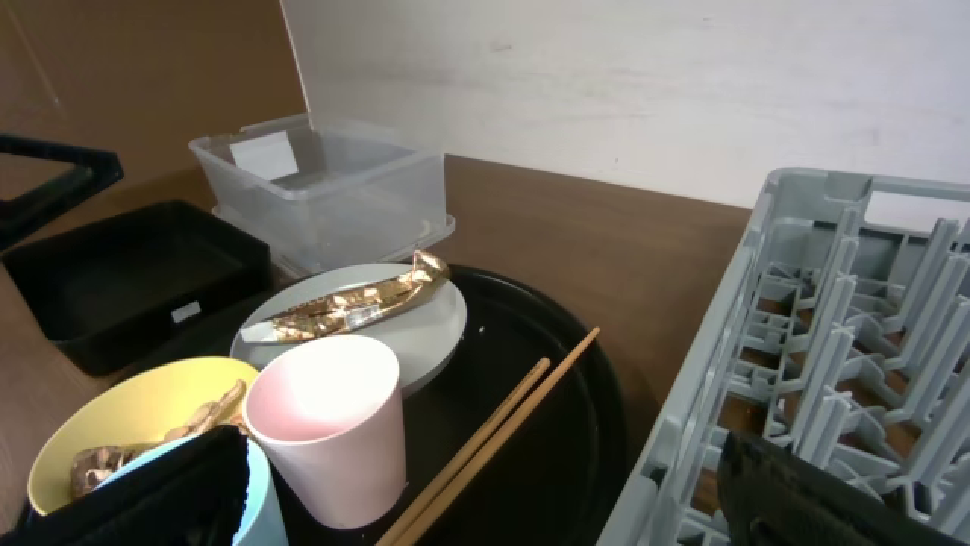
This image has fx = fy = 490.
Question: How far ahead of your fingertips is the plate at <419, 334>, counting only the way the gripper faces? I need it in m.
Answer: 0.274 meters

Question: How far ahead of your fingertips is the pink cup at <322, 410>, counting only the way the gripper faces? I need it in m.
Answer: 0.144 meters

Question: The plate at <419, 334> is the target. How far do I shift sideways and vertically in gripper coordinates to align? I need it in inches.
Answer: 2.1 inches left and 5.6 inches down

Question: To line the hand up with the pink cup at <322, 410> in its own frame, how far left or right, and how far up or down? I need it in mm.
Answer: 89 millimeters left and 113 millimeters down

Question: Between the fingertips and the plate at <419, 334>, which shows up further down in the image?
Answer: the fingertips

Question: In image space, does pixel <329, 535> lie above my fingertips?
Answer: no

